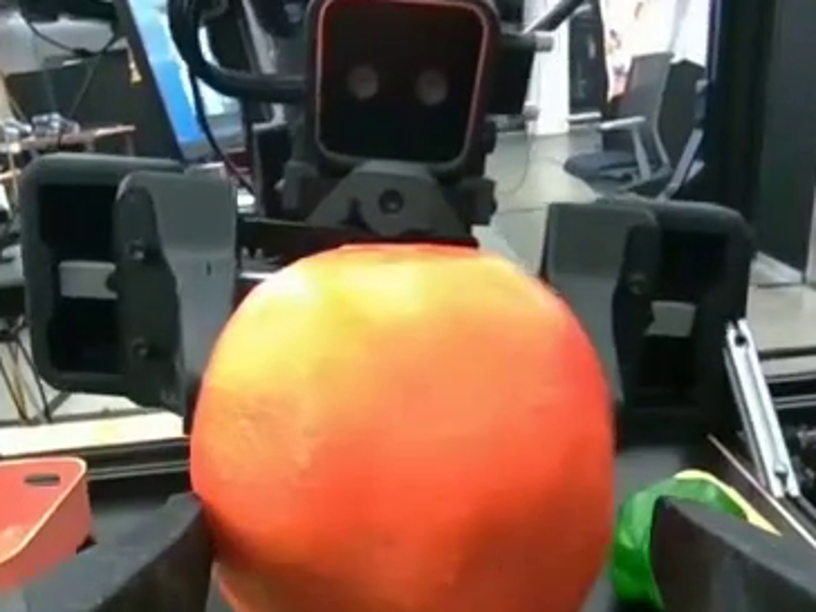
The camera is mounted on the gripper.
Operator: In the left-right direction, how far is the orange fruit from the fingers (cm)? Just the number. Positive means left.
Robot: +0.6
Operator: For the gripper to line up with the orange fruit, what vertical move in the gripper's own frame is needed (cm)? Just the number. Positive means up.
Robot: +1.9
